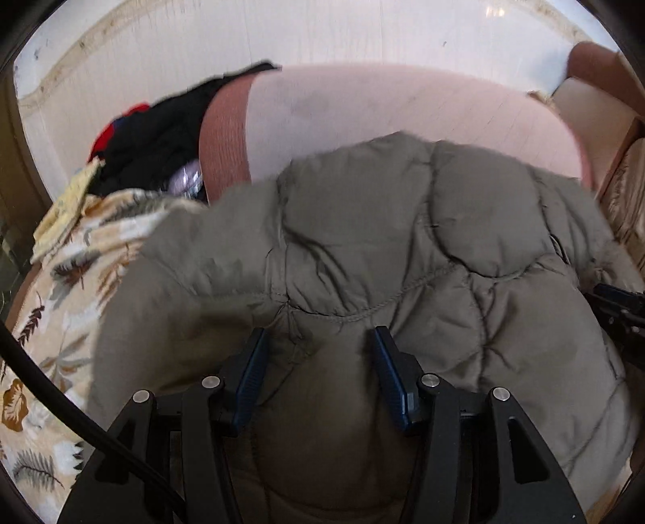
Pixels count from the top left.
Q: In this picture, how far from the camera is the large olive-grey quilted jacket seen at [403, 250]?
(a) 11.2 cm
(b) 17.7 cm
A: a
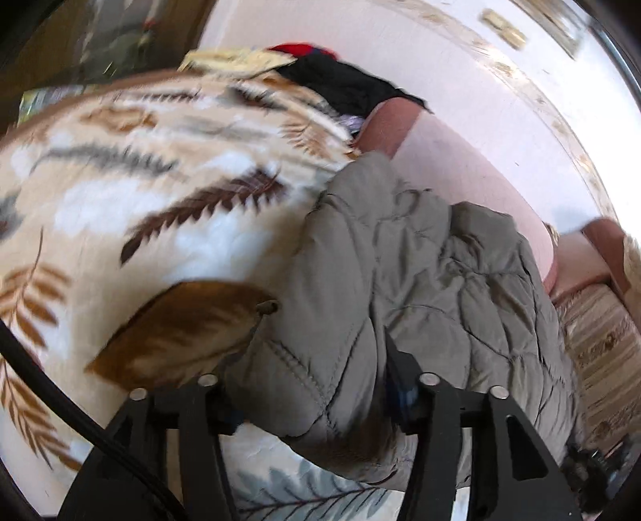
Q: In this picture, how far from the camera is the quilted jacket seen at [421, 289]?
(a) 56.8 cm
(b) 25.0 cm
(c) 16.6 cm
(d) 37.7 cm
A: c
